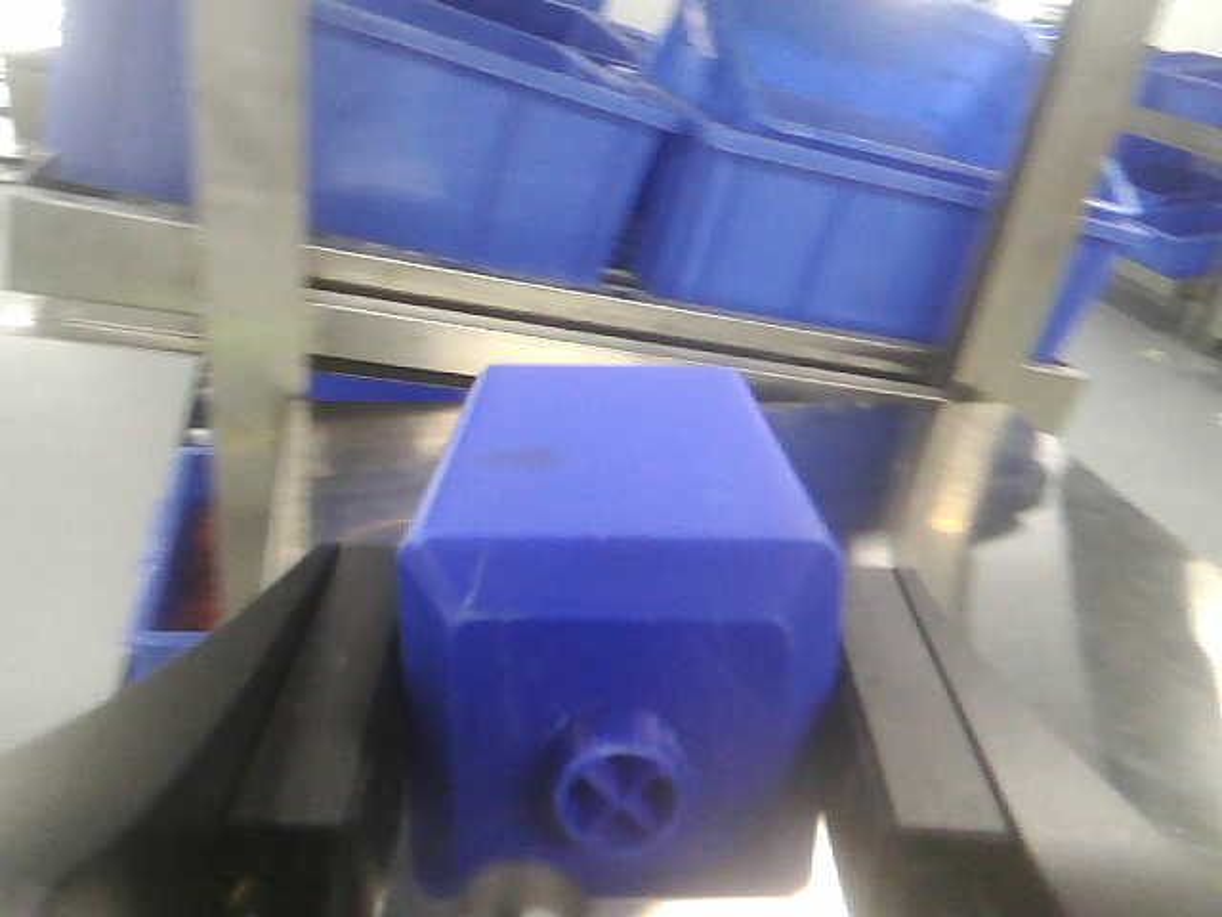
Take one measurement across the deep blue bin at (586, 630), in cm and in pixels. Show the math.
Actual span: about 4.1 cm
Edge pixels: (403, 630), (839, 630)
Span in pixels = 839 - 403 = 436 px
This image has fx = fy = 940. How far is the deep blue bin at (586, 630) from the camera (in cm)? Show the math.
Distance = focal length * actual span / span in pixels = 940 * 4.1 / 436 = 8.8 cm
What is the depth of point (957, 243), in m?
0.837
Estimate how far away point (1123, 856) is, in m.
0.065
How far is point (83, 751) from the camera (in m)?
0.072
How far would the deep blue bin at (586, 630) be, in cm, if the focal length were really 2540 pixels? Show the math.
Distance = focal length * actual span / span in pixels = 2540 * 4.1 / 436 = 23.9 cm
